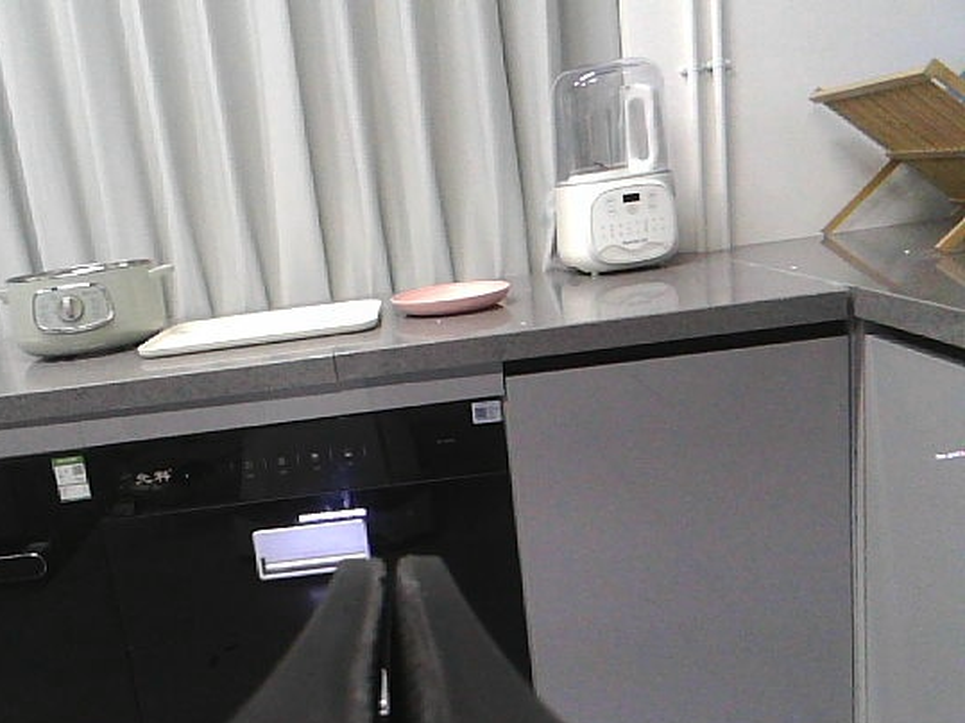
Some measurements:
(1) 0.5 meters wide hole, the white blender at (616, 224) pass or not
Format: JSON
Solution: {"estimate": true}
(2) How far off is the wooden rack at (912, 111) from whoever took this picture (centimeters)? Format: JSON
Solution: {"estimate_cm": 144.3}
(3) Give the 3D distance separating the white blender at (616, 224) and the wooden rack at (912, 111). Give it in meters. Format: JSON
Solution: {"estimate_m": 0.486}
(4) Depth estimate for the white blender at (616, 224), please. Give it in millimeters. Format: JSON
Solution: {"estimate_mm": 1578}
